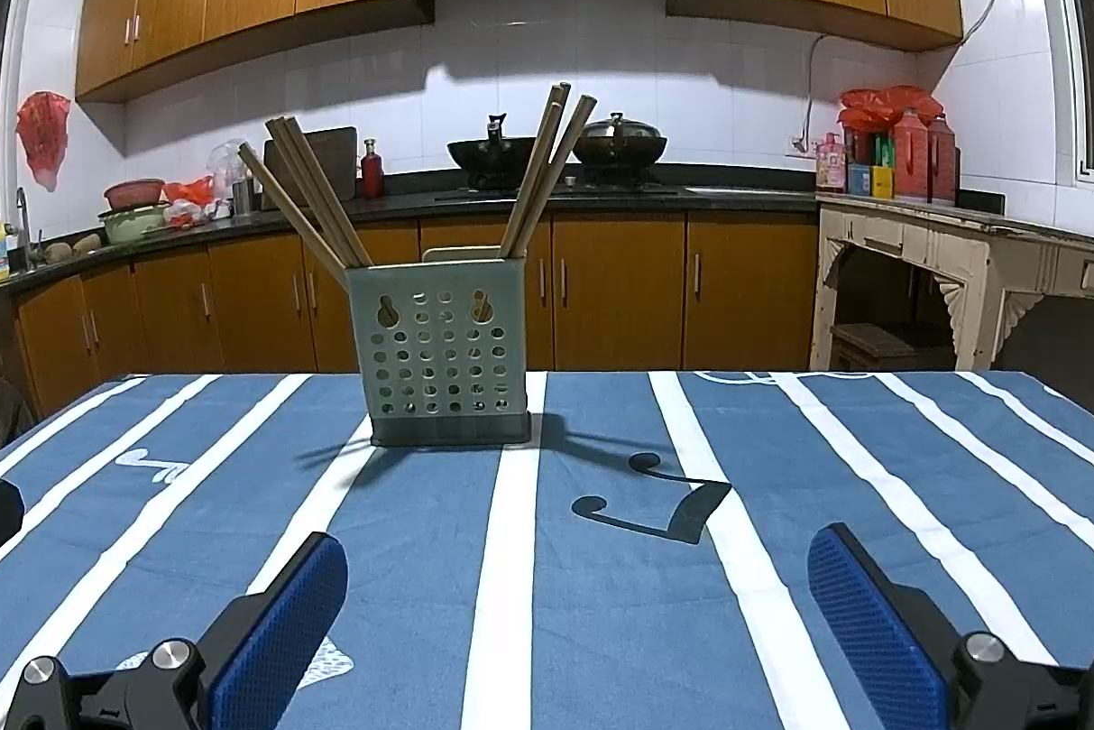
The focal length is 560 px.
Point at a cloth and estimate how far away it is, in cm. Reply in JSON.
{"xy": [582, 717], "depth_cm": 19.3}
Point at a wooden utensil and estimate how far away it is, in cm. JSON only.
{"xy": [271, 184], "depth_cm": 33.8}
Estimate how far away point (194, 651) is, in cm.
6.1
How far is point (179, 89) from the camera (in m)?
1.77
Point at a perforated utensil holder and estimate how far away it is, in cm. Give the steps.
Pixel: (442, 322)
Opposite edges: (357, 350), (525, 344)
Span in pixels = √((525 - 357)² + (350 - 344)²) = 168 px
True span ≈ 12.6 cm
Distance from the camera = focal length · true span / span in pixels = 560 · 12.6 / 168 = 42.0 cm
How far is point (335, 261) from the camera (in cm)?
37.7
